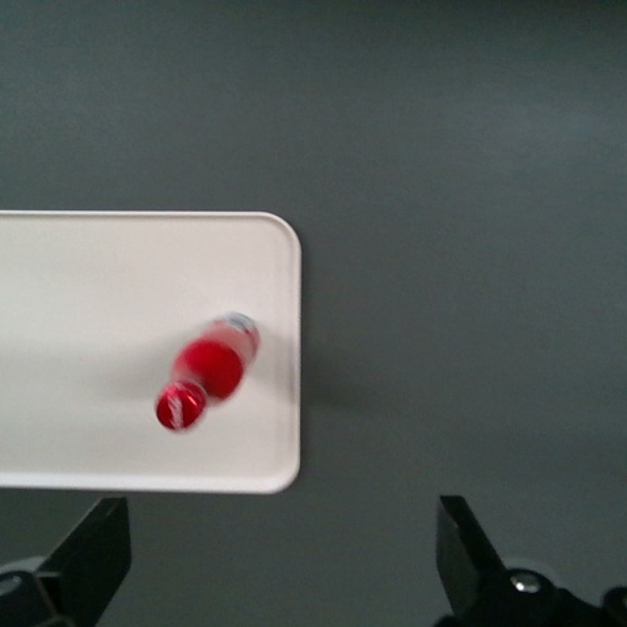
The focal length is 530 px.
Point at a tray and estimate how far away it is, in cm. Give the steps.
Pixel: (33, 311)
Endpoints: (89, 489), (90, 213)
Apparent size = √((90 - 89)² + (489 - 213)²) = 276 px
Actual size ≈ 27.3 cm
Distance = focal length · actual size / apparent size = 530 · 27.3 / 276 = 52.4 cm
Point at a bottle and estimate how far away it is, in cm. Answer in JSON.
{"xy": [209, 369], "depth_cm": 35.9}
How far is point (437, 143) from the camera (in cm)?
46.0
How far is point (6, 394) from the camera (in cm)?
50.7
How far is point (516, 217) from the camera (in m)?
0.471
